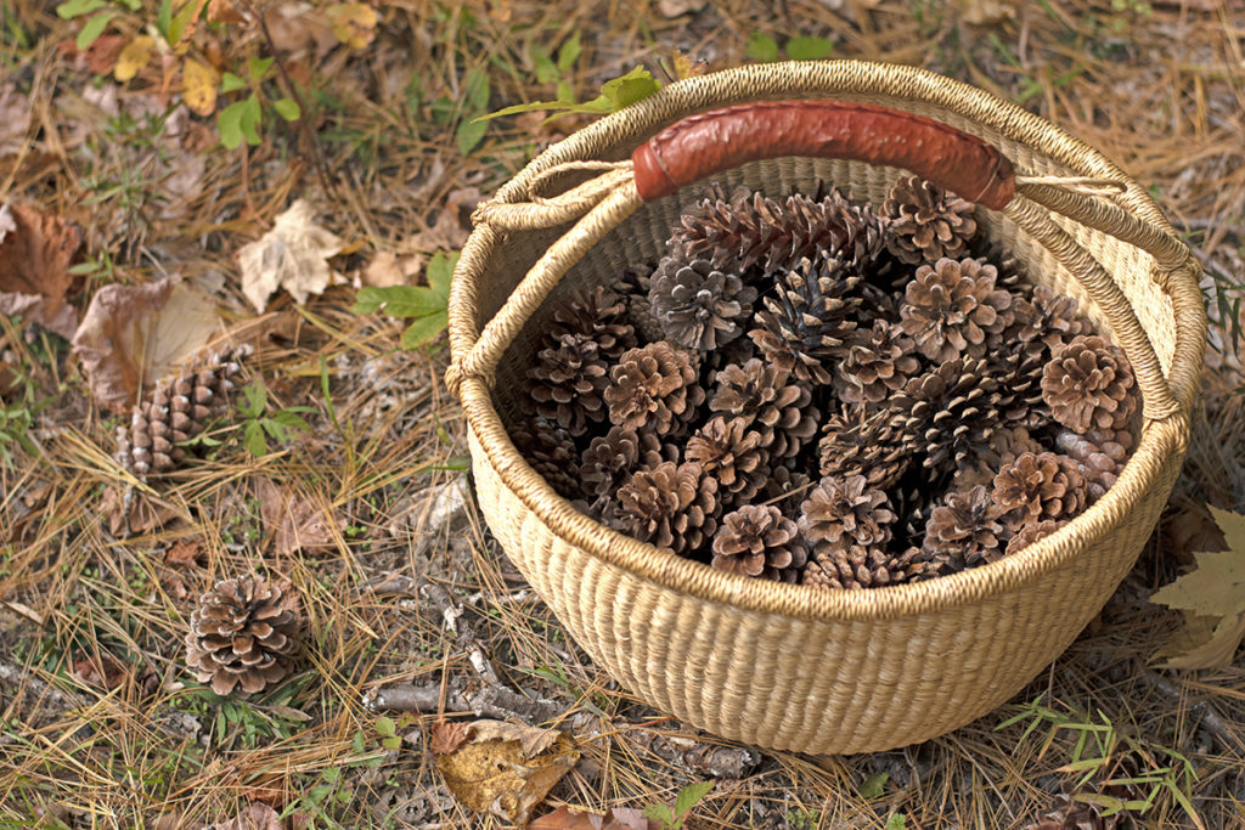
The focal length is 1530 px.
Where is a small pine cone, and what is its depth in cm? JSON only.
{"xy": [809, 318], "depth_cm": 78.4}
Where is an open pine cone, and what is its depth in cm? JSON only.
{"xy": [243, 636], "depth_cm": 82.5}
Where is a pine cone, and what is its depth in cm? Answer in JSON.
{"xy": [178, 413], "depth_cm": 91.6}
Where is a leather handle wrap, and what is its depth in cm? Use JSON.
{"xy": [822, 139], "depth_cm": 66.6}
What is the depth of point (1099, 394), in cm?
75.5
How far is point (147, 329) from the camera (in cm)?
96.8
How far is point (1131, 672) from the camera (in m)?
0.821
